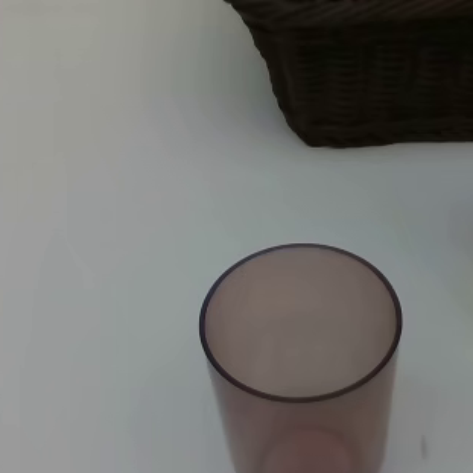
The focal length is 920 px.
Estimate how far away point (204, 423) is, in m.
0.412
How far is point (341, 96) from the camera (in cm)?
48.5
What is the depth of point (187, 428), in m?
0.410
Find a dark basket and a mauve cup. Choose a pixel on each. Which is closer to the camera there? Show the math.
Dark basket: at (367, 72), depth ≈ 47.2 cm
Mauve cup: at (300, 320), depth ≈ 36.3 cm
Depths: 36.3 < 47.2
Closer to the camera: mauve cup
